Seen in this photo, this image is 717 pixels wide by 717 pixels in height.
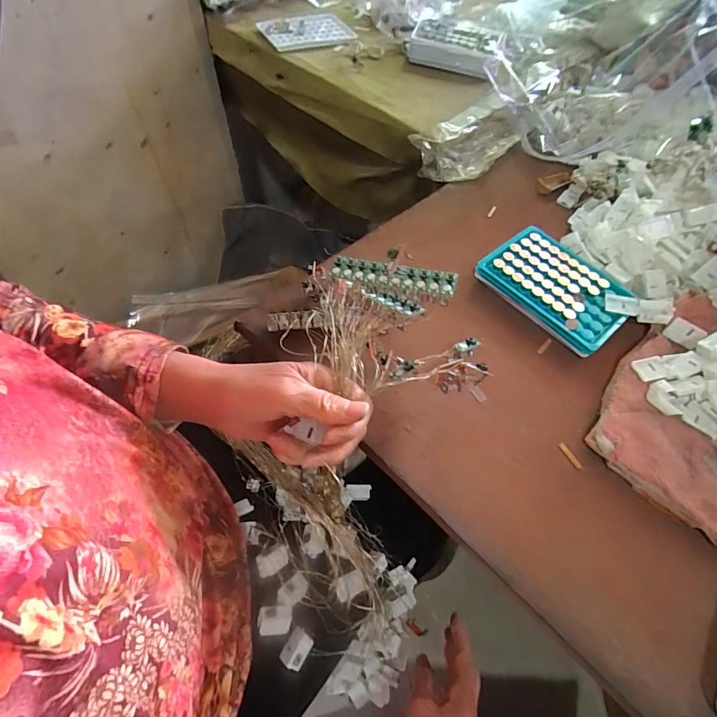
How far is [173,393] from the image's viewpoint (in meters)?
0.27

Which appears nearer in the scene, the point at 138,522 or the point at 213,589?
the point at 138,522

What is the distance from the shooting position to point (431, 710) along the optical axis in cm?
32.4

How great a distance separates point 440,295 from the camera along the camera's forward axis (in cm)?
28.3

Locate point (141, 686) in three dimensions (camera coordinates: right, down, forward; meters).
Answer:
(-0.107, 0.161, 0.196)

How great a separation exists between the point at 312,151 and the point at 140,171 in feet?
0.98

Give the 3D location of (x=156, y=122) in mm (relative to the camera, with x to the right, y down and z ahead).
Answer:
(-334, -389, 659)

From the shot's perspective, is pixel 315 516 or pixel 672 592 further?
pixel 315 516

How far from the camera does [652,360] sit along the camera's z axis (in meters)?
0.34

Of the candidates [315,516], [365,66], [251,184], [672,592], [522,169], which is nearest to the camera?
[672,592]

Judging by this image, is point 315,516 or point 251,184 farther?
point 251,184

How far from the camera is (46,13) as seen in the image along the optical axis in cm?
50.0

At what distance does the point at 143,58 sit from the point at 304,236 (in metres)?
0.39

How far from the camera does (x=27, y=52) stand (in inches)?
19.86

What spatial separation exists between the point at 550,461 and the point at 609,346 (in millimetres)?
138

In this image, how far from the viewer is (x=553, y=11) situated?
0.67m

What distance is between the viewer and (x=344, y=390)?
27.0 cm

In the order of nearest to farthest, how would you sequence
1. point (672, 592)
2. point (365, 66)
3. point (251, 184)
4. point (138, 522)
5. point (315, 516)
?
point (138, 522) < point (672, 592) < point (315, 516) < point (365, 66) < point (251, 184)

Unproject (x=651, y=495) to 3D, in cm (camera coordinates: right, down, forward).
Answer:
(21.5, 10.0, 29.2)

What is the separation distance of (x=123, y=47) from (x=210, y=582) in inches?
28.43

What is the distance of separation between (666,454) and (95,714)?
1.230 ft

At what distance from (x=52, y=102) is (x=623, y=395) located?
0.78 meters

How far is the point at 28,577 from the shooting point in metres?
0.16
